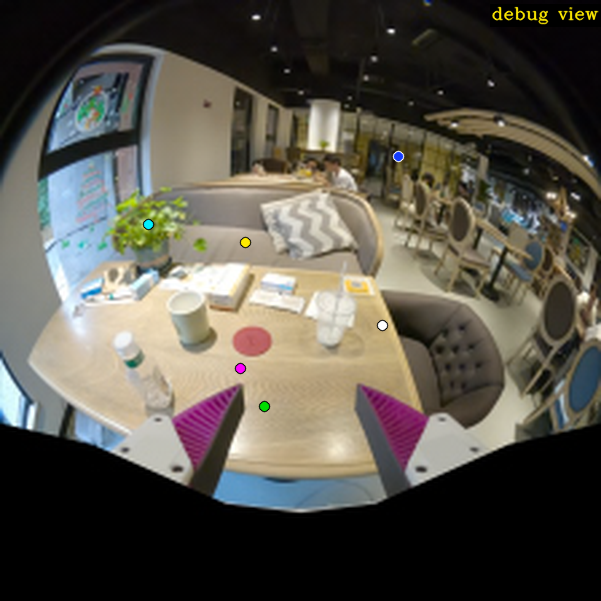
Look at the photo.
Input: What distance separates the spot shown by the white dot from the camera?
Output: Depth: 59.7 centimeters.
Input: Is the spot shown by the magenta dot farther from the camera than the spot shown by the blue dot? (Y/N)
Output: N
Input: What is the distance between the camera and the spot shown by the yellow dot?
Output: Depth: 140.1 centimeters.
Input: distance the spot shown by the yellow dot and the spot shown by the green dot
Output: I get 118.1 centimeters.
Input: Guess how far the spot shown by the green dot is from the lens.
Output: Roughly 39.2 centimeters.
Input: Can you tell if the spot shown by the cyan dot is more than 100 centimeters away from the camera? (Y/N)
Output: N
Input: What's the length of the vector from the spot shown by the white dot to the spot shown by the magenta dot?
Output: I'd say 37.6 centimeters.
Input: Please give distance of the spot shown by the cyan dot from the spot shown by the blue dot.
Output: Roughly 636.4 centimeters in a straight line.
